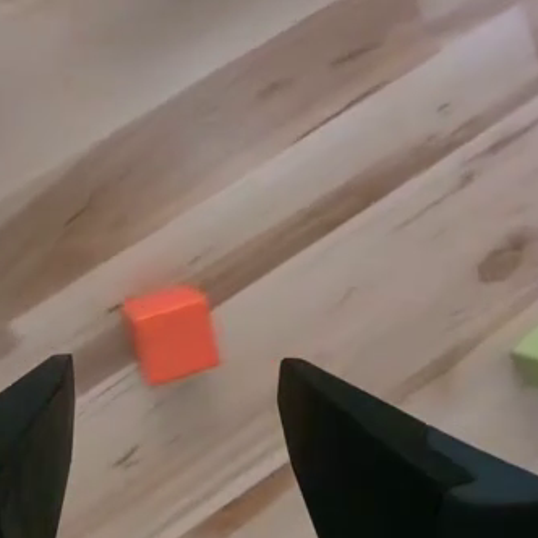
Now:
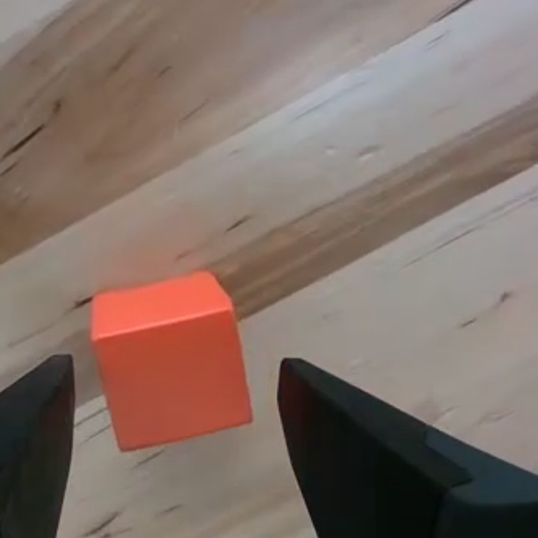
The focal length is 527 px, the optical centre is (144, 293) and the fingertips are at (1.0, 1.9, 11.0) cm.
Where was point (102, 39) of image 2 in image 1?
[121, 157]
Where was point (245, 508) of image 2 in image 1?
[222, 433]
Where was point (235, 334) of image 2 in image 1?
[208, 317]
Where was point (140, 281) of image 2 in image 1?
[146, 293]
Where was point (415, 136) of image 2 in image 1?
[294, 202]
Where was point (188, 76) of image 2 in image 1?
[171, 173]
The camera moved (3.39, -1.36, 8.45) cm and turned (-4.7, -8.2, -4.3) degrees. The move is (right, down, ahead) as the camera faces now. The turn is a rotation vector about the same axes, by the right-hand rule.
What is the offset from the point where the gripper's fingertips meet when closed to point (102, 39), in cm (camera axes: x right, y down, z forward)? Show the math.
Same point in image 1: (121, 157)
Lens distortion: small
Corrected for the turn = (121, 157) rotated by (4.7, 8.2, 4.3) degrees = (209, 110)
Shift in x = 209 - 102 = 107 px
Pixels from centre = 209 - 144 = 65 px
Depth = (focal length · move right - pixels from centre · move ahead) / shift = (527 · 3.39 - 65 · 8.45) / 107 = (1786.53 - 549.25) / 107 = 1237.28 / 107 = 11.6 cm
Right of the camera = (x - centre x) · depth / focal length = (102 - 144) · 11.6 / 527 = -0.9 cm
Down from the camera = (y - centre y) · depth / focal length = (39 - 293) · 11.6 / 527 = -5.6 cm
From the fingertips = (right, down, depth) - fingertips = (-0.9, -5.6, 11.6) - (1.0, 1.9, 11.0) = (-1.9, -7.5, 0.6) cm
Is that point where the fingertips would close? no
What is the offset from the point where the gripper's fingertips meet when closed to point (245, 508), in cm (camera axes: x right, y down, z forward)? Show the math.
Same point in image 1: (222, 433)
Lens distortion: small
Corrected for the turn = (222, 433) rotated by (4.7, 8.2, 4.3) degrees = (290, 399)
Shift in y = 399 - 508 = -109 px
Pixels from centre = 399 - 293 = 106 px
Depth = (focal length · move down - pixels from centre · move ahead) / shift = (527 · (-1.36) - 106 · 8.45) / (-109) = (-716.72 - 895.7) / (-109) = -1612.42 / (-109) = 14.8 cm
Right of the camera = (x - centre x) · depth / focal length = (245 - 144) · 14.8 / 527 = 2.8 cm
Down from the camera = (y - centre y) · depth / focal length = (508 - 293) · 14.8 / 527 = 6.0 cm
From the fingertips = (right, down, depth) - fingertips = (2.8, 6.0, 14.8) - (1.0, 1.9, 11.0) = (1.8, 4.1, 3.8) cm
Is that point where the fingertips would close? no
